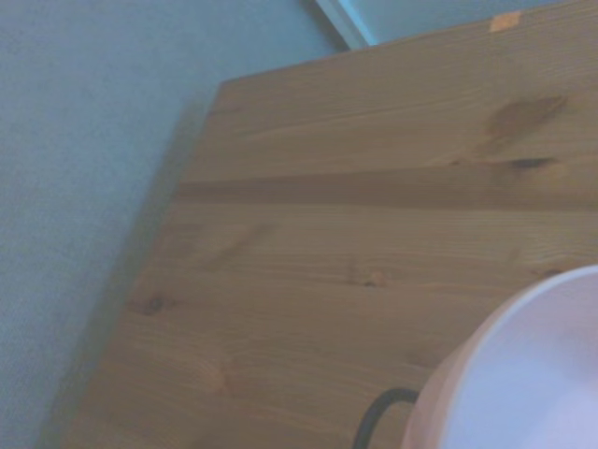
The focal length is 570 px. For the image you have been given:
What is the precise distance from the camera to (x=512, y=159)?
1.187 feet

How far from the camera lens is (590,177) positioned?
326mm

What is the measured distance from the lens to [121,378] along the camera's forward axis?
0.48m

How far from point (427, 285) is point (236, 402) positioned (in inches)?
6.08

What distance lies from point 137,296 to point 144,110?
0.21 meters

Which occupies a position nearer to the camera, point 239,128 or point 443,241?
point 443,241

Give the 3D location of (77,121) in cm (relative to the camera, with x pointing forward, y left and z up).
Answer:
(56.9, 21.6, 10.5)

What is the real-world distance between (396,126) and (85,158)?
0.32 m

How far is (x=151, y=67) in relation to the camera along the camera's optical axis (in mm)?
630

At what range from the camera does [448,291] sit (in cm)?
34.3

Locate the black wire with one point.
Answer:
(371, 411)

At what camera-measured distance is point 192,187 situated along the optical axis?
559 mm

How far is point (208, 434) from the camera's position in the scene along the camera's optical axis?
397mm

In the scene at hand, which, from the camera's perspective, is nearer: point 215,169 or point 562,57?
point 562,57

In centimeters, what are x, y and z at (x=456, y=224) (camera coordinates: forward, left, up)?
(36.3, -10.0, 0.2)

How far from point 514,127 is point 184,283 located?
28.9 cm

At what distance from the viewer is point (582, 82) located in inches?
14.13
